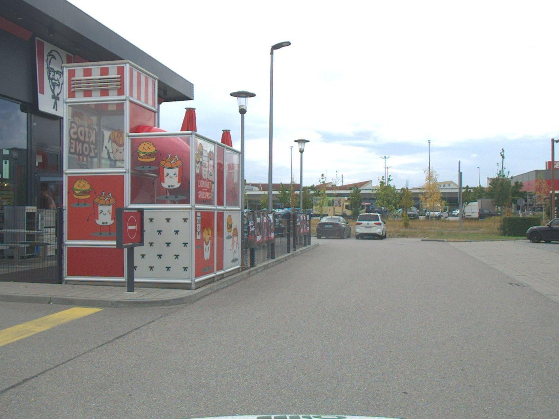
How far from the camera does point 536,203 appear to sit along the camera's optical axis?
228ft

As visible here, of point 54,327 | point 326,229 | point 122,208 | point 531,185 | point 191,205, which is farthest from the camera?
point 531,185

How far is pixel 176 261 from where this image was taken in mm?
9528

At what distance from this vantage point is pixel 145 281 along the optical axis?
960 centimetres

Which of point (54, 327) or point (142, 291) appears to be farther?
point (142, 291)

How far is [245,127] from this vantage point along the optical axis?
1378cm

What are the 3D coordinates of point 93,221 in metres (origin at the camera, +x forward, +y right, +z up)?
(9.83, -3.25, -0.19)

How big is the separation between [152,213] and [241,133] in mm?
4711

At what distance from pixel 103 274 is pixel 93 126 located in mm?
2816

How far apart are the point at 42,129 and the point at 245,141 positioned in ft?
21.8

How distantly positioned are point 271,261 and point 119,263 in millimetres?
5648

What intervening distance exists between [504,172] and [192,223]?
37.5 metres

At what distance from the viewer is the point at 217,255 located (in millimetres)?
10600

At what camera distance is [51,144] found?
1682 centimetres

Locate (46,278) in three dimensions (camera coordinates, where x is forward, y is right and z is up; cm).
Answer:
(1079, -448, -126)

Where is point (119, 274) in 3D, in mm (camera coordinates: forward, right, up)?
(9764, -2776, -1074)

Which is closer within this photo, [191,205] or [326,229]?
[191,205]

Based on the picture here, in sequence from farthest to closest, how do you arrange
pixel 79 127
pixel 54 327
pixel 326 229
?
pixel 326 229, pixel 79 127, pixel 54 327

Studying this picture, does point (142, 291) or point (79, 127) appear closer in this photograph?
point (142, 291)

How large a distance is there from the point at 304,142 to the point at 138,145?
1335cm

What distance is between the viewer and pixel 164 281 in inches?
376

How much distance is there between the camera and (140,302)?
325 inches

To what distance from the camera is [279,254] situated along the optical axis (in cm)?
1697
